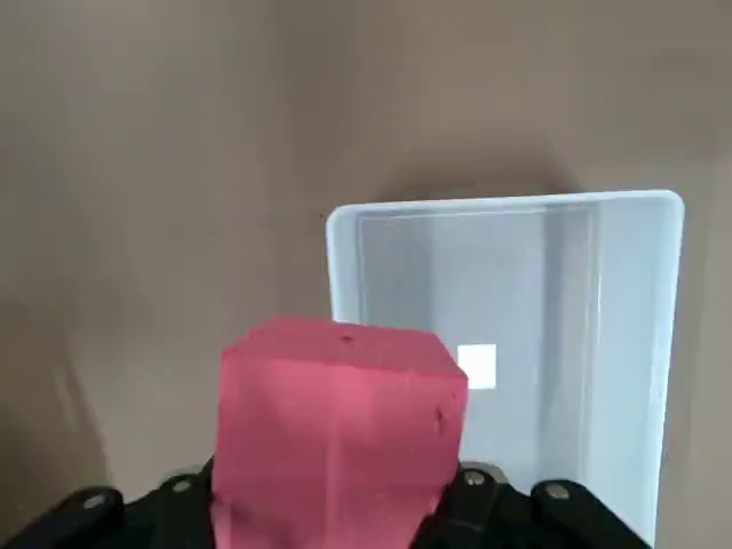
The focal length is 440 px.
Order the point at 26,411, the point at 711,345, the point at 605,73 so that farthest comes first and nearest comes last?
the point at 26,411, the point at 711,345, the point at 605,73

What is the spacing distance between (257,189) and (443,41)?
204 mm

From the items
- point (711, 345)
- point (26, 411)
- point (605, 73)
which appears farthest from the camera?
point (26, 411)

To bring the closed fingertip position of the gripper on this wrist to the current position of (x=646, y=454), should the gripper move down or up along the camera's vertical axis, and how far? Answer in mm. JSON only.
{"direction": "down", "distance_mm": 83}

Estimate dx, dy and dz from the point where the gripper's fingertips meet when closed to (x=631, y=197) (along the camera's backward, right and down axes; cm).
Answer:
(-14.8, 19.1, -10.9)

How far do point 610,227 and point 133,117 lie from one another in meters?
0.429

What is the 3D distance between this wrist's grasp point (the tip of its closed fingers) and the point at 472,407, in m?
0.309

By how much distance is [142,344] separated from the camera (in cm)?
43.7

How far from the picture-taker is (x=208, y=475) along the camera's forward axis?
112 mm

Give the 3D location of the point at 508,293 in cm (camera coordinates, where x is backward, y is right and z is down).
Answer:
(-40.9, 13.0, 1.6)

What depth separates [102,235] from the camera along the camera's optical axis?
417mm

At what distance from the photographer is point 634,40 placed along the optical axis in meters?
0.362

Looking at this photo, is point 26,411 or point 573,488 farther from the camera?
point 26,411

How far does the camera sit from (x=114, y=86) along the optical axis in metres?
0.389

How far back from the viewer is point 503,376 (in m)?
0.426

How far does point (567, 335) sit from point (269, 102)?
345 millimetres

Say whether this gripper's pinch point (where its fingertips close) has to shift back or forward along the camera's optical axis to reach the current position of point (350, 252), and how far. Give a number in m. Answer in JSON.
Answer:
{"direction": "forward", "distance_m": 0.234}

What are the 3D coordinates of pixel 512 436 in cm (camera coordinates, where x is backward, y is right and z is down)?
(-43.8, 14.4, 15.9)

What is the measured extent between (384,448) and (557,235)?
0.341 meters

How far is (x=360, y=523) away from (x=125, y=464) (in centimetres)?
45.8

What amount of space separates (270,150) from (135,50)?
143 mm

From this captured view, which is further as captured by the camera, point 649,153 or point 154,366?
point 154,366

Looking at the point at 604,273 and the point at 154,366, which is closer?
the point at 604,273

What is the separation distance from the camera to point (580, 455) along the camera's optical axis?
0.437 m

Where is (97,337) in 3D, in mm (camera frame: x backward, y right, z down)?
(-438, -268, 61)

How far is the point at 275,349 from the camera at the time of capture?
0.114 metres

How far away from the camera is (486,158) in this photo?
386 millimetres
